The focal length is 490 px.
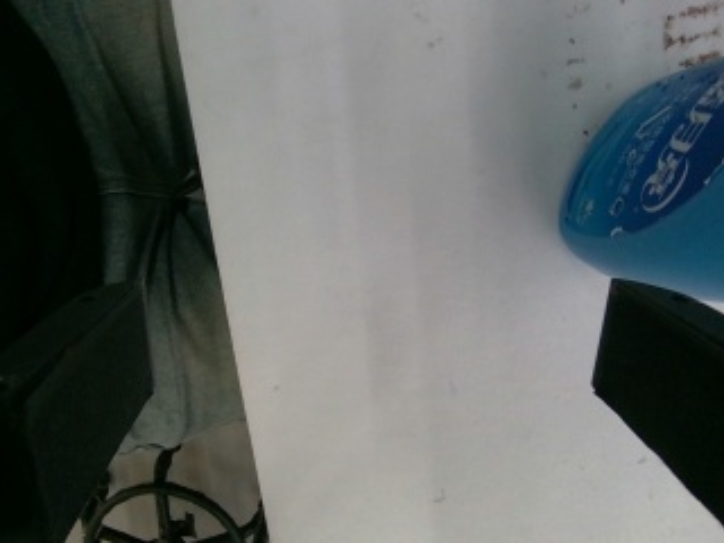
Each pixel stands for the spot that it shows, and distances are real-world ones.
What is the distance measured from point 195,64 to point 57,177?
13.6 centimetres

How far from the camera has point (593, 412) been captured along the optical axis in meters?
0.263

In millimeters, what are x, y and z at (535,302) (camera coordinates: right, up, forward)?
(87, -15, 254)

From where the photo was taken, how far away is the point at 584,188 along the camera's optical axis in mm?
222

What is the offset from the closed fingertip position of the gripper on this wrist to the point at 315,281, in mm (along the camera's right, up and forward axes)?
(-25, 1, 144)

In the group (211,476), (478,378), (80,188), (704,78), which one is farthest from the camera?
(211,476)

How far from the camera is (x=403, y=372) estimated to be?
0.863 ft

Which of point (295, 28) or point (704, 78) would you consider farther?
point (295, 28)

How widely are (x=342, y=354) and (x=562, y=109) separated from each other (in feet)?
0.529

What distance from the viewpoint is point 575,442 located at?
26.6cm

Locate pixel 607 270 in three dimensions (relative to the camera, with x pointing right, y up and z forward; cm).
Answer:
(10.0, 0.1, 20.9)

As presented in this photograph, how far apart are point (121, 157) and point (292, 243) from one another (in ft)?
0.622

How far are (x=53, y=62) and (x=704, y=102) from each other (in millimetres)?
382

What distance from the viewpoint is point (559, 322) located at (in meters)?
0.256

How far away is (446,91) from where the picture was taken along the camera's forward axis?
0.238 meters

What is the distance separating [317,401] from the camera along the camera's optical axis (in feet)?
0.879

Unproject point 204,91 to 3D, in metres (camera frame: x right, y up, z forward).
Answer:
(-0.079, 0.090, 0.241)

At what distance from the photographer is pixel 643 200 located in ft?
0.577

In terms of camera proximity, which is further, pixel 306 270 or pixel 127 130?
pixel 127 130

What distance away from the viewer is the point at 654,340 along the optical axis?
0.086 m

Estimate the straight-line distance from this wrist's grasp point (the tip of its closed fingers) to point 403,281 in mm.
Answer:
143

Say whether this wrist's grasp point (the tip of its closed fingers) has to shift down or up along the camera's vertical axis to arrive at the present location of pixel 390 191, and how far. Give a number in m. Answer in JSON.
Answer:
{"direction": "up", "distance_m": 0.046}

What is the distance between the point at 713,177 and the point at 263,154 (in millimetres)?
183

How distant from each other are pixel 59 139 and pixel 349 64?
8.20 inches

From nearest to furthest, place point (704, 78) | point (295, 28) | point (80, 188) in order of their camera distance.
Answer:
1. point (704, 78)
2. point (295, 28)
3. point (80, 188)

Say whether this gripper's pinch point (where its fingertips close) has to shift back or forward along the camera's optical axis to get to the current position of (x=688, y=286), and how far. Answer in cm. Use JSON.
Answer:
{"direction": "forward", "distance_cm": 5.3}

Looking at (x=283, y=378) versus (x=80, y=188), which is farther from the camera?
(x=80, y=188)
